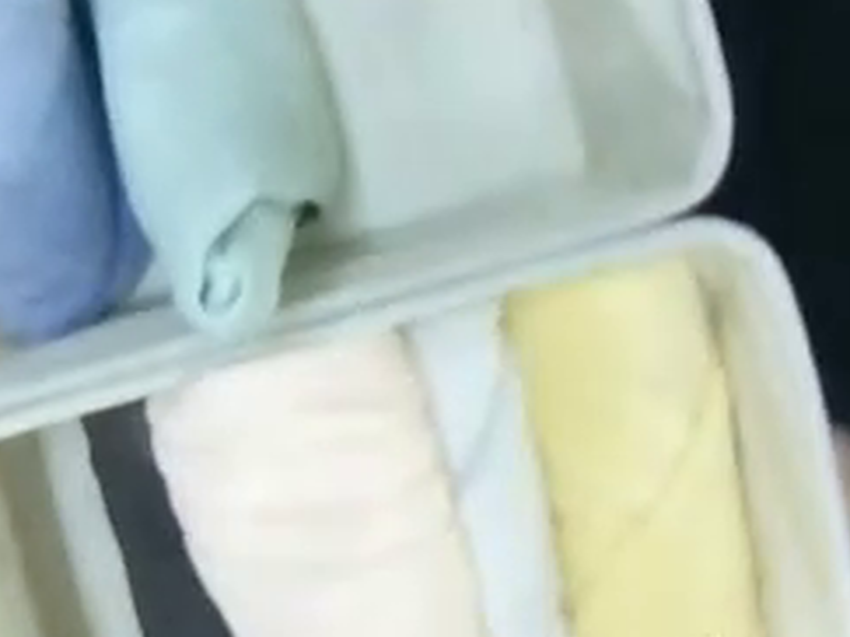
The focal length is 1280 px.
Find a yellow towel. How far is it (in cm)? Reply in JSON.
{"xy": [620, 362], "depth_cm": 43.4}
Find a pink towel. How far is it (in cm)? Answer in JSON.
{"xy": [299, 460], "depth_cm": 37.5}
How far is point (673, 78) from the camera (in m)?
0.392
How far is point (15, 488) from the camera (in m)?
0.489
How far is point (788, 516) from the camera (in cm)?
42.0
